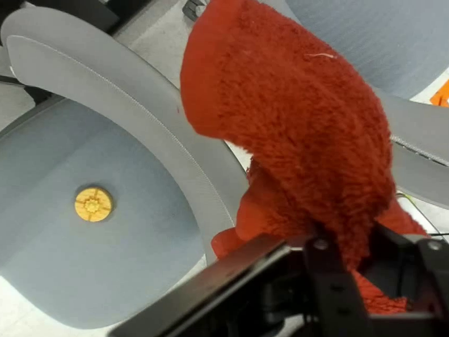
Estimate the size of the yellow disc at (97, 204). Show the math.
Real span ≈ 7.4 cm
Opposite edges: (74, 204), (112, 204)
Span in the image = 112 - 74 = 38 px
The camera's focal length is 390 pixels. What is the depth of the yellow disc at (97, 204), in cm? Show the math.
Depth = focal length * real span / span in the image = 390 * 7.4 / 38 = 75.9 cm
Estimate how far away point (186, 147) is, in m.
0.41
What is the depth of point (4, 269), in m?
0.83
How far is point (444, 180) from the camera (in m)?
0.35
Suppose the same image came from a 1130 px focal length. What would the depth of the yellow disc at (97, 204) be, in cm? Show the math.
Depth = focal length * real span / span in the image = 1130 * 7.4 / 38 = 220.1 cm
